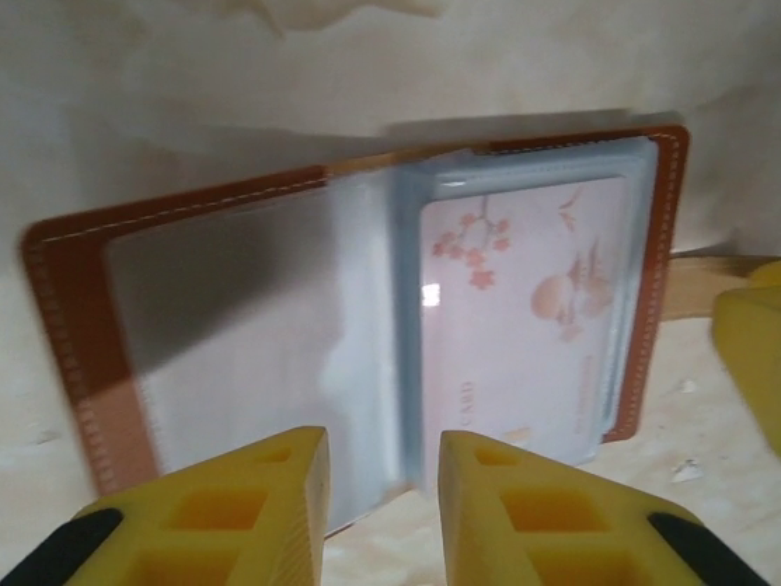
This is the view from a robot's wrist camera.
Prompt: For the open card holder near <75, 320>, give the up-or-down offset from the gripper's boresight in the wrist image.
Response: 0.7cm up.

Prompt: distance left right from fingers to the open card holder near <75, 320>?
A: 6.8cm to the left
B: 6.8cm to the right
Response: A: 6.8cm to the left

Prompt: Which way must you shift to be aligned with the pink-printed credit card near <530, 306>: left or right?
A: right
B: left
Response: A: right

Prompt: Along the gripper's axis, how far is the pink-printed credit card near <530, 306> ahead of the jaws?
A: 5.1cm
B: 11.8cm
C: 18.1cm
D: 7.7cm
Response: A: 5.1cm

